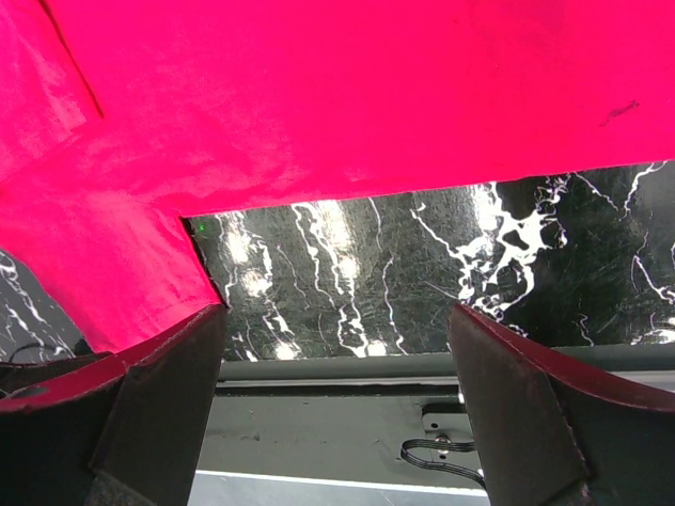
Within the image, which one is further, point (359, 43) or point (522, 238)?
point (522, 238)

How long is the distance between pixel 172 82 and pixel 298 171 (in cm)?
9.9

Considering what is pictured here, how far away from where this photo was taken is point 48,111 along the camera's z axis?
11.99 inches

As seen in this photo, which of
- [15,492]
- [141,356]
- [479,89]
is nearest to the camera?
[15,492]

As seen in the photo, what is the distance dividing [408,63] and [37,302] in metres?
0.43

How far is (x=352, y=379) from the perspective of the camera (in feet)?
1.20

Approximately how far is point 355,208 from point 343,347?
0.13 metres

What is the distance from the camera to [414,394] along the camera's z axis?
35.0 cm

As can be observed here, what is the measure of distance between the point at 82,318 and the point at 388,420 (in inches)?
12.55

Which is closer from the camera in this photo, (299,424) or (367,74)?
(367,74)

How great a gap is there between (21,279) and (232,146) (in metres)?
0.30

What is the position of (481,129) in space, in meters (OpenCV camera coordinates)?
(0.081, -0.070, 0.236)

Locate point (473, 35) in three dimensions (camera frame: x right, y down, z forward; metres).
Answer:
(0.070, -0.112, 0.215)

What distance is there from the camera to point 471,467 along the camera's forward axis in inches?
14.17

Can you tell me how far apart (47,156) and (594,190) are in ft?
1.27

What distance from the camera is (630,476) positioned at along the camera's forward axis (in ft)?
0.20

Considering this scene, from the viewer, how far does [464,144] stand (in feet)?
0.80

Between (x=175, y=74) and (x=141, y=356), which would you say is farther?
(x=175, y=74)

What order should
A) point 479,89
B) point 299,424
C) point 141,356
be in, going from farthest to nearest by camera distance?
point 299,424
point 479,89
point 141,356

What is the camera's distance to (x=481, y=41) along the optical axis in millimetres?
215

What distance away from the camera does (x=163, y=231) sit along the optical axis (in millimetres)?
334

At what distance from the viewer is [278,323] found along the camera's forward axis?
1.161 feet

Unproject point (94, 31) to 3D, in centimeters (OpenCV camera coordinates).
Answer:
(-15.7, -14.3, 26.9)
